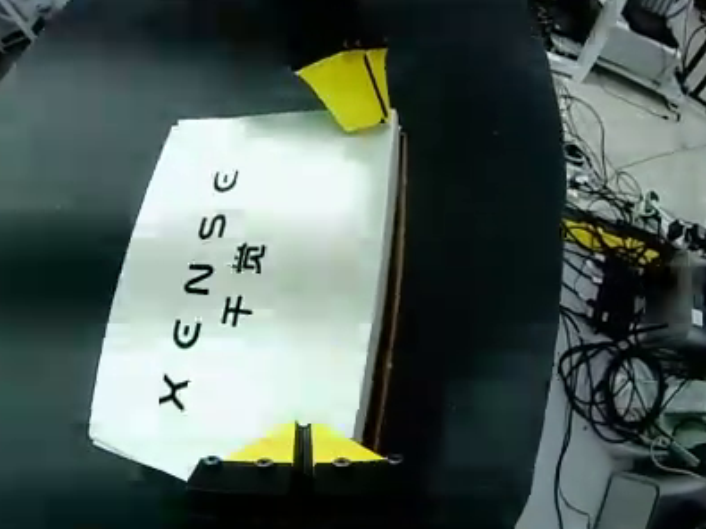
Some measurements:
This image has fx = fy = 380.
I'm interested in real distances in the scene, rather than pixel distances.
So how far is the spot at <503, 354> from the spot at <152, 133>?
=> 29.2 centimeters.
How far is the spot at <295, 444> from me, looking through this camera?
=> 9.4 centimeters.
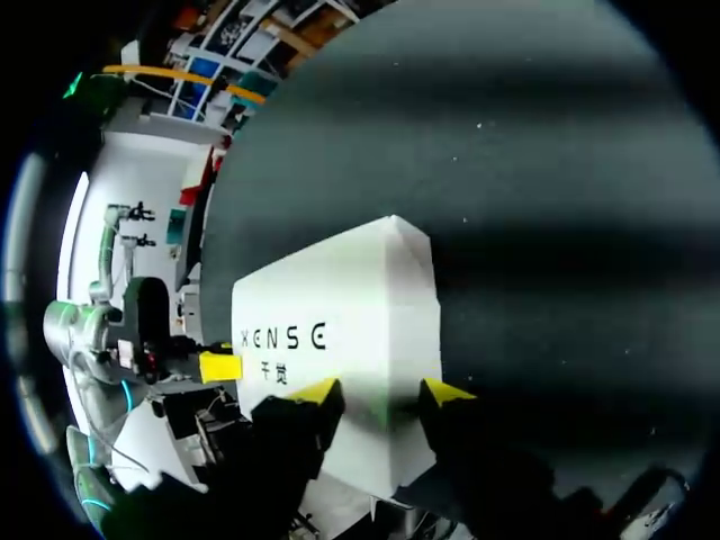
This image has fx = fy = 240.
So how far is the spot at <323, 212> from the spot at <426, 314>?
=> 14.6 centimeters.
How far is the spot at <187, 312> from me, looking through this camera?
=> 195.4 centimeters.
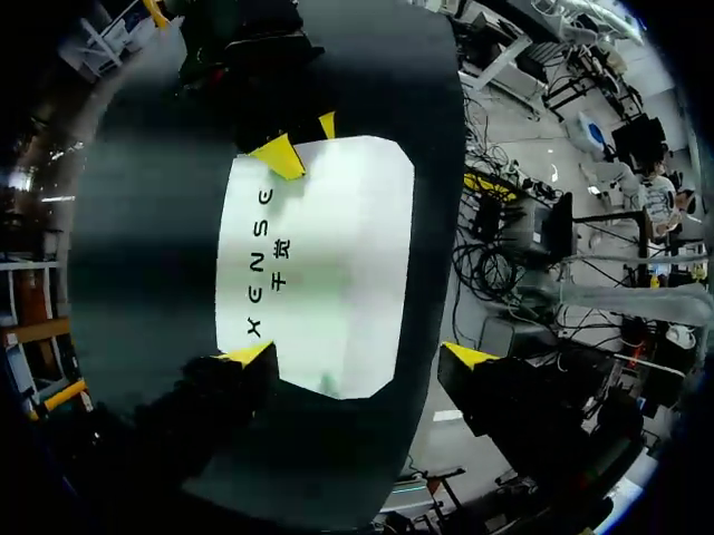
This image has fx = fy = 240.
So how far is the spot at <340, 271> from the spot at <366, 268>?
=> 1.8 centimeters.
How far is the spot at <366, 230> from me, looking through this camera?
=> 16.0 centimeters.
